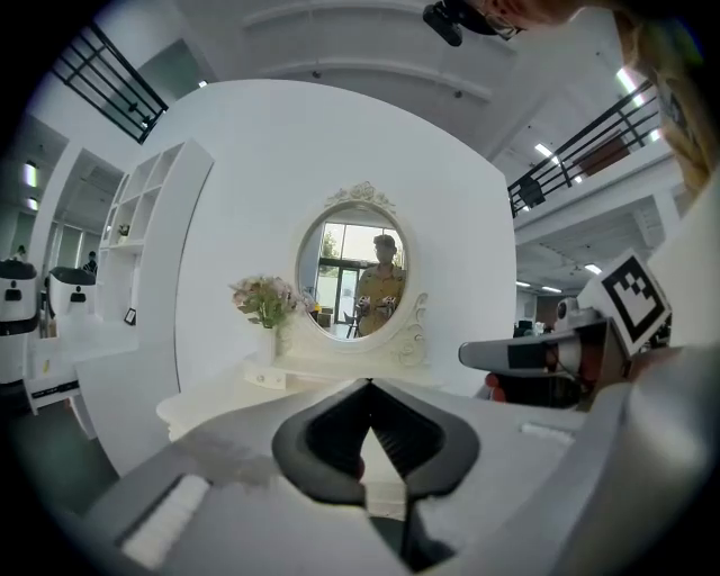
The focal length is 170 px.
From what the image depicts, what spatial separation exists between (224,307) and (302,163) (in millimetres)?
797

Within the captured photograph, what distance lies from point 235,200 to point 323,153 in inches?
20.11

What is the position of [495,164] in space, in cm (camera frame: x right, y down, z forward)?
(279.7, -263.7, 254.2)

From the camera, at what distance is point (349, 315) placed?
685 millimetres

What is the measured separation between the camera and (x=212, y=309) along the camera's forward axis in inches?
26.02

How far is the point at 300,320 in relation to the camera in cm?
63.1

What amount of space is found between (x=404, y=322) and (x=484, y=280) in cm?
44.9

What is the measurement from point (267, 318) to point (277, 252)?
0.960 ft

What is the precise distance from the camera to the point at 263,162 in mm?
713

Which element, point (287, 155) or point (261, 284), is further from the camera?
point (287, 155)

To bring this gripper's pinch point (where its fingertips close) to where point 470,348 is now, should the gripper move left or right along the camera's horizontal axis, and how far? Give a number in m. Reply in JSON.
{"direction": "right", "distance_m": 0.095}

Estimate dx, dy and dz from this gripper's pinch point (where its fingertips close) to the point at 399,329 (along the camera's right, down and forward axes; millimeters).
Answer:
(135, 100, 527)

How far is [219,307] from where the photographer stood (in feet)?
2.18

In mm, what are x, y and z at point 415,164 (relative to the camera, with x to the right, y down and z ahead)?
(259, -613, 703)

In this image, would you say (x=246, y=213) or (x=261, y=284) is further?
(x=246, y=213)

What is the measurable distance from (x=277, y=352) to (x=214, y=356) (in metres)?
0.39

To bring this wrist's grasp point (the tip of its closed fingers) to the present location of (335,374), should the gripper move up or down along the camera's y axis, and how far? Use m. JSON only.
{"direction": "down", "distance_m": 0.234}

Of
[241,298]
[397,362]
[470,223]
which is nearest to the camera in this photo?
[241,298]

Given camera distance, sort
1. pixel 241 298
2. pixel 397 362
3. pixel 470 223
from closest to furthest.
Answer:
pixel 241 298, pixel 397 362, pixel 470 223

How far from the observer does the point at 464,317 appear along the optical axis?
0.67 m

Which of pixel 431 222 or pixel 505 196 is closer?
pixel 431 222

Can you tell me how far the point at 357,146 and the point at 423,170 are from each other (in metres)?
0.35

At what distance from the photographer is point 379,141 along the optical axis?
70.5 centimetres

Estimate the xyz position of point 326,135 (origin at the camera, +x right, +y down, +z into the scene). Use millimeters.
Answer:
(-194, -828, 715)

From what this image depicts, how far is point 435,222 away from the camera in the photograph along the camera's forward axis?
68.6 cm

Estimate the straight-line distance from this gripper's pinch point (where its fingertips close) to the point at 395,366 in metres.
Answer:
0.59

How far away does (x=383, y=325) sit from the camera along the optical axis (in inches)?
26.19
